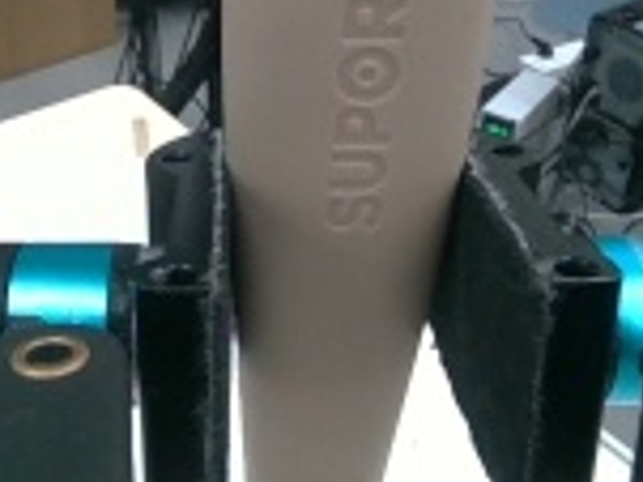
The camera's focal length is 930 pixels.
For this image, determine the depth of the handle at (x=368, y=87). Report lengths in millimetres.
82 mm
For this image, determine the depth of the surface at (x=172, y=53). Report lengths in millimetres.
2227 mm
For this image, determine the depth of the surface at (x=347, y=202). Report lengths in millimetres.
90 mm
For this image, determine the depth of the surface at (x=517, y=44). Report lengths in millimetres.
2363 mm
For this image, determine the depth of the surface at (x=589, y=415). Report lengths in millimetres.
80 mm
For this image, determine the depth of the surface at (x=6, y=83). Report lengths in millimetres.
2116 mm
